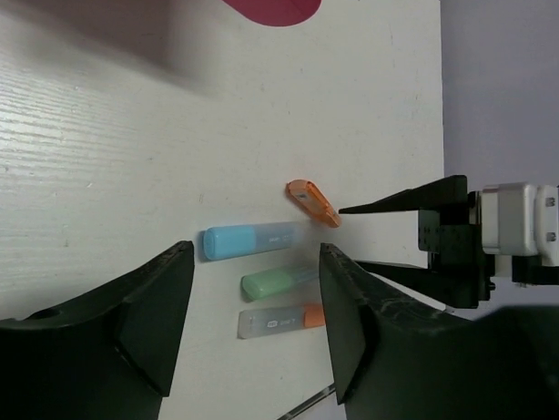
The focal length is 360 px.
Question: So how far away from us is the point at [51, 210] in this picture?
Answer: Depth: 7.4 in.

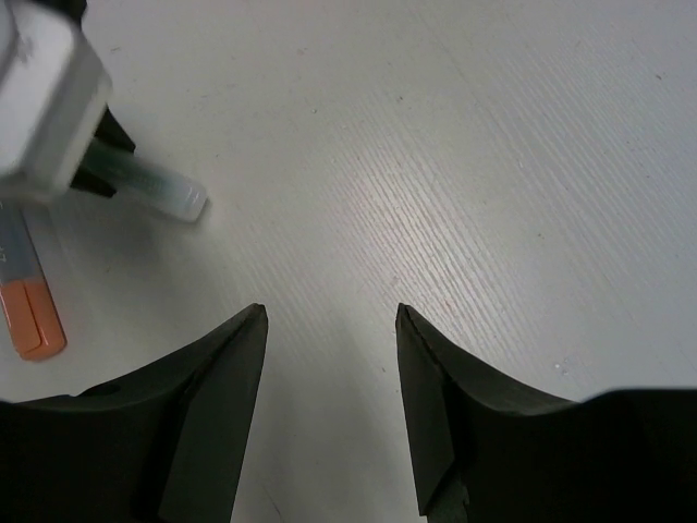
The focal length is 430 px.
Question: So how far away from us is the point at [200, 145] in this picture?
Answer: Depth: 10.4 in.

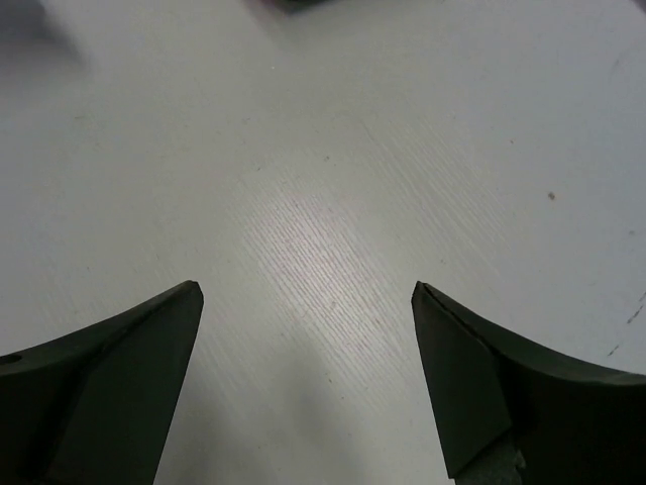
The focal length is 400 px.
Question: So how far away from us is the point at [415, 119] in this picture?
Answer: Depth: 12.8 in.

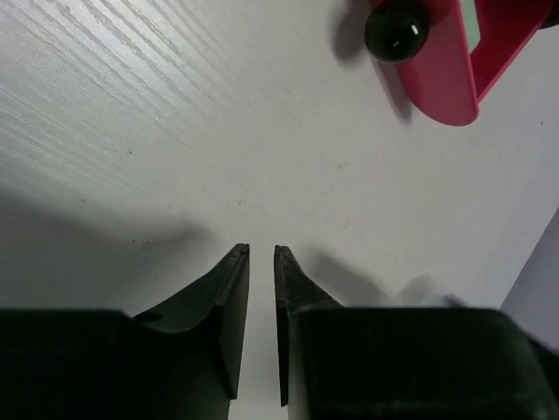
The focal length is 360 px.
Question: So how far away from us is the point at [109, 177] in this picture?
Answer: Depth: 5.4 in.

